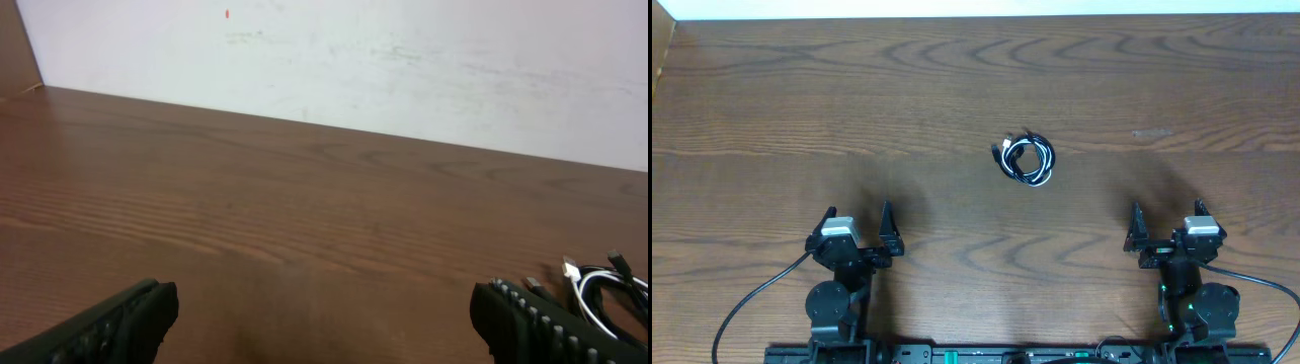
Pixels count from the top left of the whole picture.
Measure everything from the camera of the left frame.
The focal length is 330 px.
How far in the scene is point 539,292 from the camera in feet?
1.06

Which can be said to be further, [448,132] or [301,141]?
[448,132]

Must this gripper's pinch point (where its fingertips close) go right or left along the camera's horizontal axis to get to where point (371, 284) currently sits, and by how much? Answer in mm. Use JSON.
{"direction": "right", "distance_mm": 44}

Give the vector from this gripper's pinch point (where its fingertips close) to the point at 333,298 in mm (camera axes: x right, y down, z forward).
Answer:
(7, 70, 197)

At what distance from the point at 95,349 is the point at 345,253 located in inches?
11.38

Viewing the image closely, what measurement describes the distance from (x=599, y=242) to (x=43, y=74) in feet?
3.03

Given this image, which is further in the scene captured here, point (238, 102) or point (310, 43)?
point (238, 102)

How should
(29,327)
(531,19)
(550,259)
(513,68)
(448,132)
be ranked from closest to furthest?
(29,327)
(550,259)
(531,19)
(513,68)
(448,132)

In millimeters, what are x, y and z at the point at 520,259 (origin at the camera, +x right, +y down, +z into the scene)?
(219, 87, 368)

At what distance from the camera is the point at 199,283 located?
28.6 centimetres

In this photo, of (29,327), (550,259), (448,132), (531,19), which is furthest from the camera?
(448,132)

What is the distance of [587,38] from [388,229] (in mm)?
457

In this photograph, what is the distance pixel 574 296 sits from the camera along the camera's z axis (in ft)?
0.99

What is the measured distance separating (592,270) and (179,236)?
42.3cm

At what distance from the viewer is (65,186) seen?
371 mm

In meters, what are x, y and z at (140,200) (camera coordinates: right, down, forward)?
(-0.210, 0.020, 0.368)

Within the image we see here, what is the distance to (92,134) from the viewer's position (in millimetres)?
474

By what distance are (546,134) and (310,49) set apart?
1.481 ft

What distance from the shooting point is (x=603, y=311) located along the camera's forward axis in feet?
0.96

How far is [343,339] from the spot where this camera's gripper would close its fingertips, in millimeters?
189

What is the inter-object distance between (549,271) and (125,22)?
0.71 metres

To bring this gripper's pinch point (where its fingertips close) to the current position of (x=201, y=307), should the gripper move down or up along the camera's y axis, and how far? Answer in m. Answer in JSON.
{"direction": "down", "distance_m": 0.068}

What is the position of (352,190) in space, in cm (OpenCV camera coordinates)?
(3.5, 1.1, 44.3)

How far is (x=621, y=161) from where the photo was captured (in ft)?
2.02

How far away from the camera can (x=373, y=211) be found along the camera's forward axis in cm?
40.9

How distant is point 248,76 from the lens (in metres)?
0.57
